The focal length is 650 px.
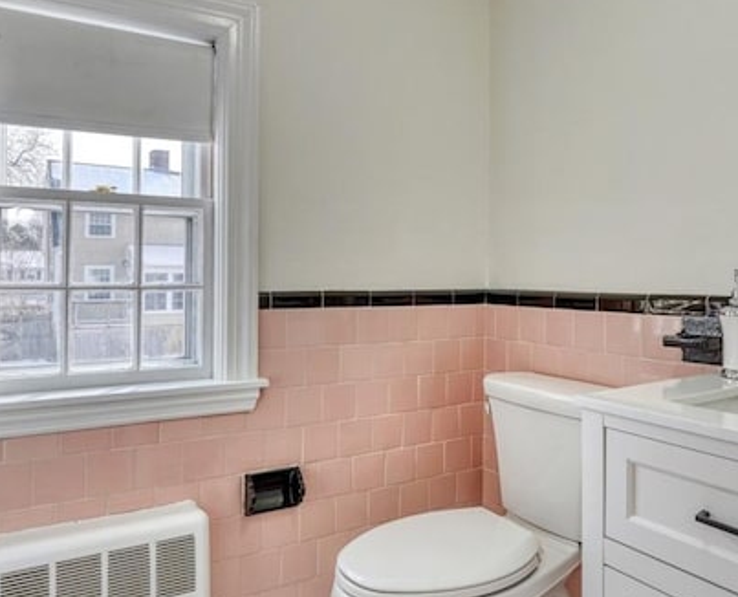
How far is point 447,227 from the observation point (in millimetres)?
2267

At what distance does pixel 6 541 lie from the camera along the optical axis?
1653mm

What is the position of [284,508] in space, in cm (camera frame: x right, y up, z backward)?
(-24, -61, -200)

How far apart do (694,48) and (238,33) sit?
125 cm

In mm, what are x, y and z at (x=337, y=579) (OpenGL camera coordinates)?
(-67, -658, -1591)

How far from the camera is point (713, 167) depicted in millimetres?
1532

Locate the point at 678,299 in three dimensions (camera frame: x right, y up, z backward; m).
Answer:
(0.80, 0.00, -1.62)

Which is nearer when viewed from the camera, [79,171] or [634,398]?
[634,398]

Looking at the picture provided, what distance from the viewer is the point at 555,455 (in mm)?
1718

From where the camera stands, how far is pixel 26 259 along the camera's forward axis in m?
1.75

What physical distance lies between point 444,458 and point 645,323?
0.88m

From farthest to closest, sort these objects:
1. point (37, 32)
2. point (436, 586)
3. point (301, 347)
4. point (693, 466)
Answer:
point (301, 347) > point (37, 32) > point (436, 586) > point (693, 466)

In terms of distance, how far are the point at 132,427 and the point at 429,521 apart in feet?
2.70

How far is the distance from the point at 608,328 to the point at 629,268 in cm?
19

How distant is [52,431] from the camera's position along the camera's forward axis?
67.2 inches

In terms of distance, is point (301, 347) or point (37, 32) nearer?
point (37, 32)

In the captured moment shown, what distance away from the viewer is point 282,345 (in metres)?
1.99

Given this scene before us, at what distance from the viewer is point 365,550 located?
1622mm

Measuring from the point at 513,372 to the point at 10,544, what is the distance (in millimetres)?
1428

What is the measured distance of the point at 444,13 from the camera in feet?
7.28

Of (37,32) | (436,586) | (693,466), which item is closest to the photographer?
(693,466)

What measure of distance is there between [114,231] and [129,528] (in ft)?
2.52

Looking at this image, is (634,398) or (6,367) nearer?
(634,398)
